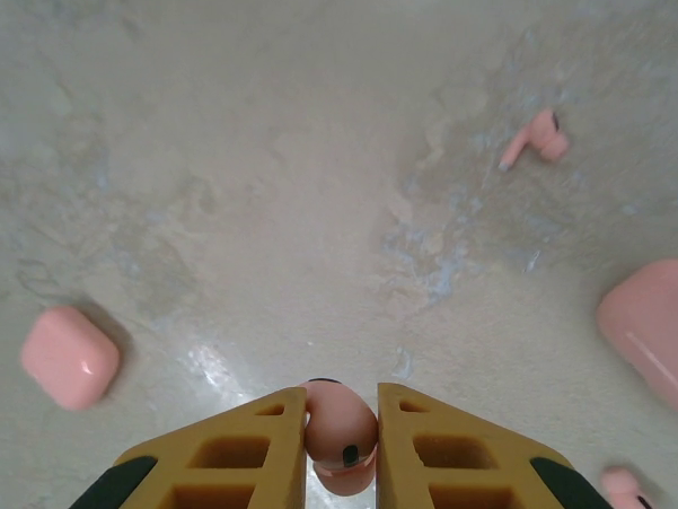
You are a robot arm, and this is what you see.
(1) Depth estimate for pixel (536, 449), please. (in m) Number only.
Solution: 0.066
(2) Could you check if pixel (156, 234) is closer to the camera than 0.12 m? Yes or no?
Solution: no
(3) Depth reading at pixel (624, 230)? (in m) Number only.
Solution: 0.196
